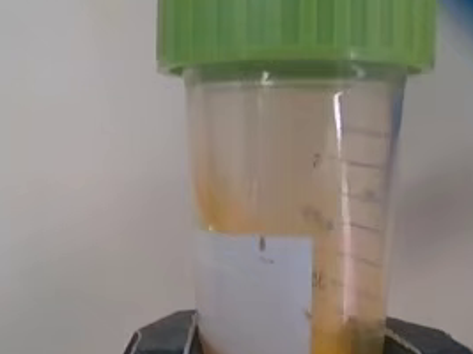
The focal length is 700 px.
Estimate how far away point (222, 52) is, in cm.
7.5
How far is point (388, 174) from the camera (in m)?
0.082
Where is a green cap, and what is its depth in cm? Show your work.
Location: (250, 6)
Edges: (158, 10), (434, 8)
Size in the image = sqrt((434 - 158)**2 + (10 - 8)**2) = 276 px
Physical size ~ 3.1 cm
Distance = focal length * physical size / size in the image = 700 * 3.1 / 276 = 7.9 cm
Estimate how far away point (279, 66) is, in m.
0.076
